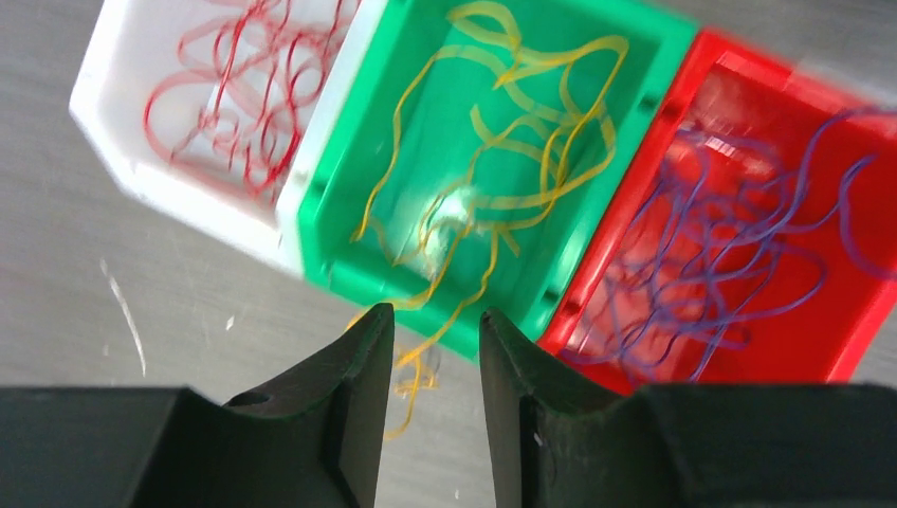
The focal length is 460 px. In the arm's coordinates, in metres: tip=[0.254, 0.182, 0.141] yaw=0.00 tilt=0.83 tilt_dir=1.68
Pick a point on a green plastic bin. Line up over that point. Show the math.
Green plastic bin: at (350, 269)
Going straight down, the gripper lands at: (461, 279)
Error right in the picture ≈ -0.055 m
Error up in the picture ≈ 0.009 m
Picture right, in the arm's axes = (cos(yaw), sin(yaw)) = (cos(0.00), sin(0.00)) = (1.000, 0.000)
Picture up, in the arm's axes = (-sin(yaw), cos(yaw)) = (0.000, 1.000)
Move = error right × picture right + error up × picture up = -0.055 × (1.000, 0.000) + 0.009 × (0.000, 1.000) = (-0.055, 0.009) m
Target = tip + move = (0.254, 0.182) + (-0.055, 0.009) = (0.199, 0.191) m
Distance to move = √((-0.055)² + 0.009²) = 0.056 m
Already lined up (within 0.02 m)? 0.056 ≥ 0.02, so no
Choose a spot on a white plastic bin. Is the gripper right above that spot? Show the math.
White plastic bin: at (200, 193)
Going straight down, the gripper lands at: (461, 279)
Error right in the picture ≈ -0.139 m
Error up in the picture ≈ 0.049 m
Picture right, in the arm's axes = (cos(yaw), sin(yaw)) = (cos(0.00), sin(0.00)) = (1.000, 0.000)
Picture up, in the arm's axes = (-sin(yaw), cos(yaw)) = (0.000, 1.000)
Move = error right × picture right + error up × picture up = -0.139 × (1.000, 0.000) + 0.049 × (0.000, 1.000) = (-0.139, 0.049) m
Target = tip + move = (0.254, 0.182) + (-0.139, 0.049) = (0.115, 0.231) m
Distance to move = √((-0.139)² + 0.049²) = 0.147 m
Lined up (within 0.02 m)? 0.147 ≥ 0.02, so no
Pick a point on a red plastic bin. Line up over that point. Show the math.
Red plastic bin: at (808, 346)
Going straight down, the gripper lands at: (461, 279)
Error right in the picture ≈ 0.158 m
Error up in the picture ≈ -0.022 m
Picture right, in the arm's axes = (cos(yaw), sin(yaw)) = (cos(0.00), sin(0.00)) = (1.000, 0.000)
Picture up, in the arm's axes = (-sin(yaw), cos(yaw)) = (0.000, 1.000)
Move = error right × picture right + error up × picture up = 0.158 × (1.000, 0.000) + (-0.022) × (0.000, 1.000) = (0.158, -0.022) m
Target = tip + move = (0.254, 0.182) + (0.158, -0.022) = (0.412, 0.160) m
Distance to move = √(0.158² + (-0.022)²) = 0.160 m
Already lined up (within 0.02 m)? 0.160 ≥ 0.02, so no
